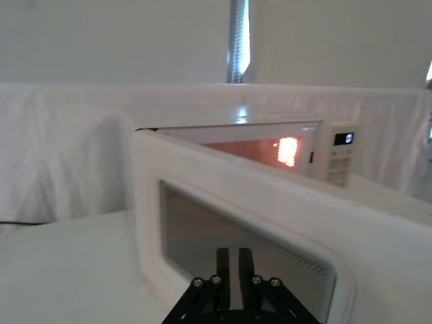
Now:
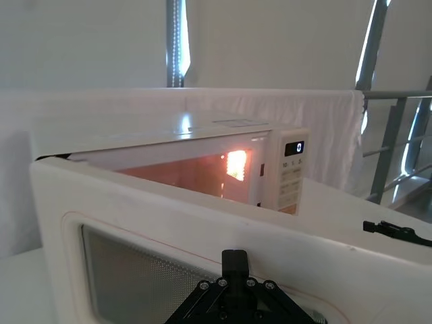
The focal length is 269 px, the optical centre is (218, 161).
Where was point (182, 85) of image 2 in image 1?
[241, 81]
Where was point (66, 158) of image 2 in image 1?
[155, 131]
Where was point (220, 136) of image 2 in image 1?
[274, 123]
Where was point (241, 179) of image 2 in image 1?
[292, 164]
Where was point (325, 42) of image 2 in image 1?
[392, 38]
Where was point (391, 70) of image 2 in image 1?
out of view
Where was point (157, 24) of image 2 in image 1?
[221, 26]
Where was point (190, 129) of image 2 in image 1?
[245, 116]
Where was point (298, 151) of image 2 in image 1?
[347, 142]
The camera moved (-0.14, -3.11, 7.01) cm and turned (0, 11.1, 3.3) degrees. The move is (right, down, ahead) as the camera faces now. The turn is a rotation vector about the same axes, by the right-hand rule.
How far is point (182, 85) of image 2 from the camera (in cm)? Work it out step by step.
Same point in image 1: (241, 81)
Lens distortion: small
Corrected for the turn = (241, 81) rotated by (0, -11.1, -3.3) degrees = (184, 81)
Disparity in y = 81 − 85 = -4 px, too small to triangulate
Estimated depth ≈ 95.5 cm
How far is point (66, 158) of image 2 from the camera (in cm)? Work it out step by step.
Same point in image 1: (155, 131)
Lens distortion: small
Corrected for the turn = (155, 131) rotated by (0, -11.1, -3.3) degrees = (95, 134)
Disparity in x = 95 − 66 = 29 px
Pixels from centre = 95 − 218 = -123 px
Depth = (focal length × move right − pixels from centre × move ahead) / disparity = (269 × (-0.14) − (-123) × 7.01) / 29 = (-37.66 − (-862.23)) / 29 = 824.57 / 29 = 28.4 cm
